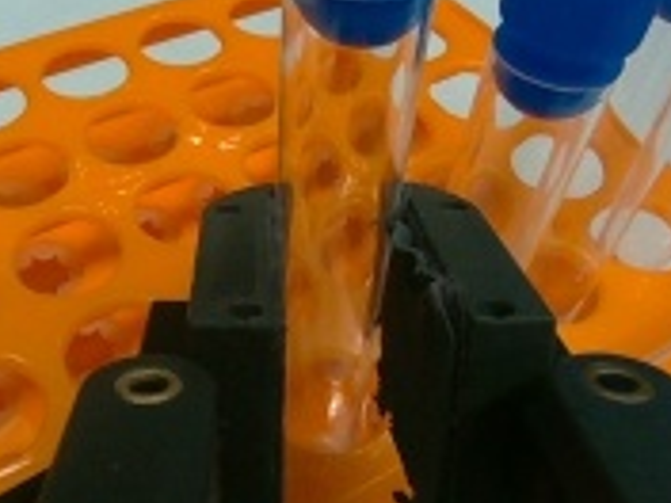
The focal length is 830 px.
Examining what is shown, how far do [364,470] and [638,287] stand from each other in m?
0.069

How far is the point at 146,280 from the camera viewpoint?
0.448ft

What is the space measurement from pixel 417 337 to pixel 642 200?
2.38 inches

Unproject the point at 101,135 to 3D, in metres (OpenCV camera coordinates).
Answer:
(-0.047, -0.023, 0.160)

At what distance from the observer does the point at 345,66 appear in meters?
0.073

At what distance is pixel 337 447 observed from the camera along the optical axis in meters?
0.100

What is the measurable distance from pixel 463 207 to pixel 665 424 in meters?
0.035

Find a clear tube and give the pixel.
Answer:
(345, 154)

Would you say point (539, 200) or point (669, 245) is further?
point (669, 245)

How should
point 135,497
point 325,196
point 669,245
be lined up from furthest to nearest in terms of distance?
point 669,245 → point 325,196 → point 135,497

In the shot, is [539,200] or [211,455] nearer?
[211,455]

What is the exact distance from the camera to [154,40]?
181 millimetres

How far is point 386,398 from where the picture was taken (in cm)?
9.5

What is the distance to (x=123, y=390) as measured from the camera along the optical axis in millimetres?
70

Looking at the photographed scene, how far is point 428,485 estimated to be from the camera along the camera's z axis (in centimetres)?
8.4

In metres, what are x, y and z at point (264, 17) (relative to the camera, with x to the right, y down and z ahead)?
(-0.018, -0.057, 0.201)

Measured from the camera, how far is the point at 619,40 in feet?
0.281
